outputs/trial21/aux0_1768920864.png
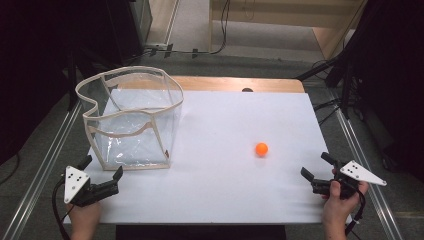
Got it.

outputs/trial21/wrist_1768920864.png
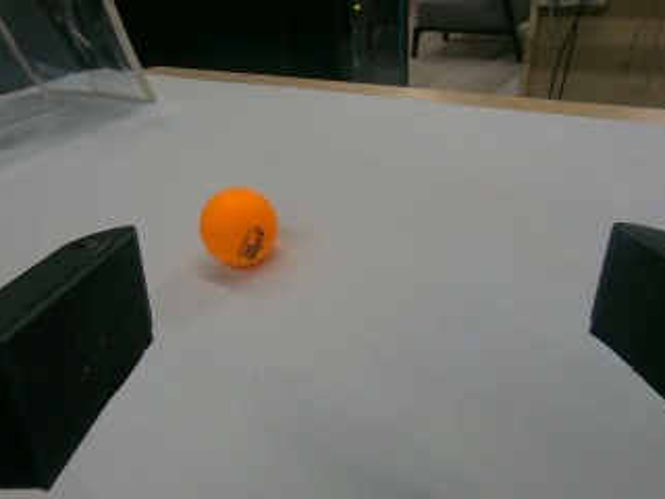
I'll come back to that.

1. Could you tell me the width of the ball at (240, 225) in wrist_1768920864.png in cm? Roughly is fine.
4 centimetres
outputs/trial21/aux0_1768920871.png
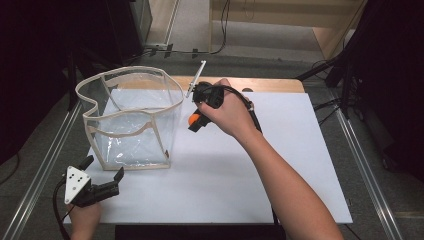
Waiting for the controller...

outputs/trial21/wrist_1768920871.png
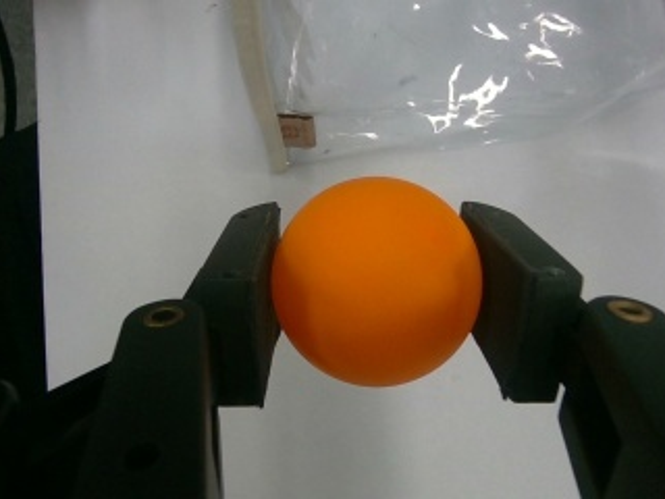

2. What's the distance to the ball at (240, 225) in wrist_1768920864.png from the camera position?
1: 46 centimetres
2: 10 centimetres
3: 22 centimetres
3
